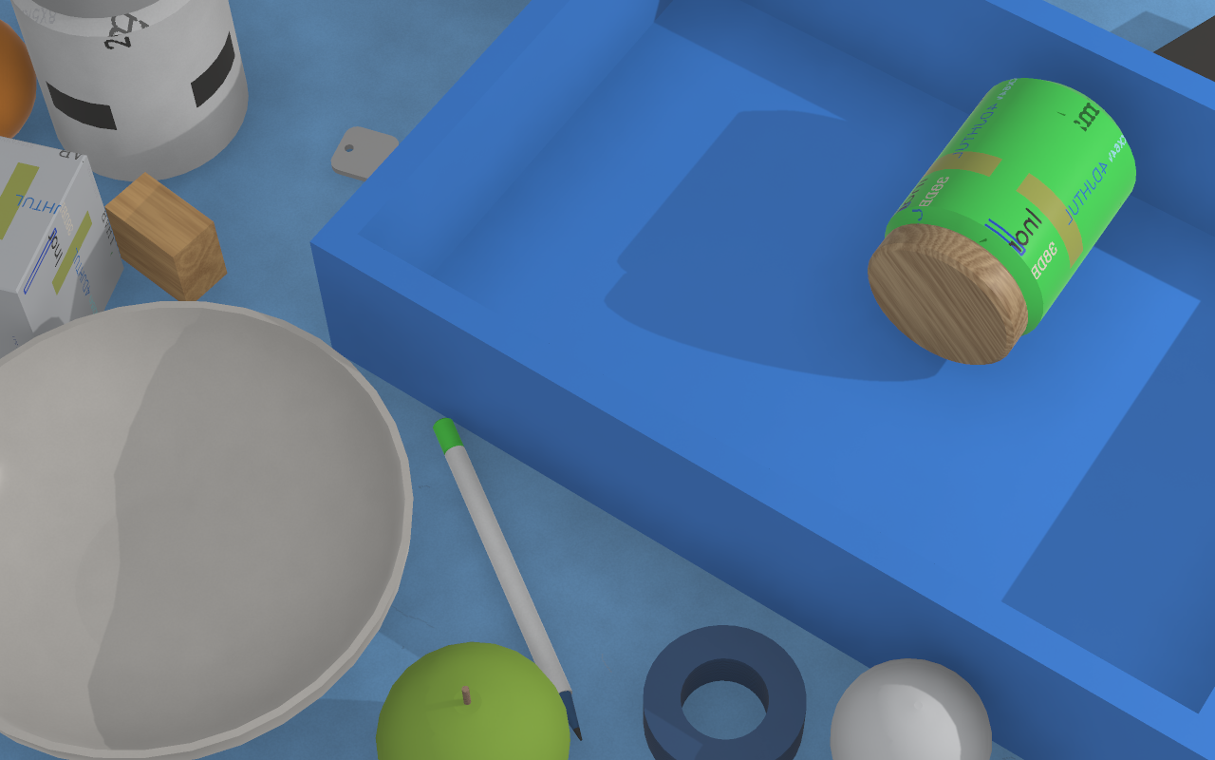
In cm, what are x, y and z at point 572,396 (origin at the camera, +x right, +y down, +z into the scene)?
(-1.3, 0.6, 85.7)

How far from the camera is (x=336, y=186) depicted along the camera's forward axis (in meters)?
1.002

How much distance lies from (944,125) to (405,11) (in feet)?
0.806

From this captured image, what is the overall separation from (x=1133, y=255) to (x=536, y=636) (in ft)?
0.985

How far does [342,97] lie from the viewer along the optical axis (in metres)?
1.028

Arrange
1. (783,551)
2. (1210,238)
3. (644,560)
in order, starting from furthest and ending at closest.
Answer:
(1210,238) → (644,560) → (783,551)

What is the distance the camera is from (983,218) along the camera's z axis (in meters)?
0.896

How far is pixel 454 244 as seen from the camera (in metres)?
0.977

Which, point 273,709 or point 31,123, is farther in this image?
point 31,123

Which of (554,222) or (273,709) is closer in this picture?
(273,709)

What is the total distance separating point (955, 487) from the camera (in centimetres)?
91.4

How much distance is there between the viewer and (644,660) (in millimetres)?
880

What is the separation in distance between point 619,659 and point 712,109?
26.3 centimetres

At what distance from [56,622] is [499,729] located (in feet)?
0.636

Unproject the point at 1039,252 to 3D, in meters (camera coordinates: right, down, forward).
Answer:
(0.165, -0.049, 0.900)

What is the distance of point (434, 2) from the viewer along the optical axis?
3.465 ft

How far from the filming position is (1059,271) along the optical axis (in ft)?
2.989

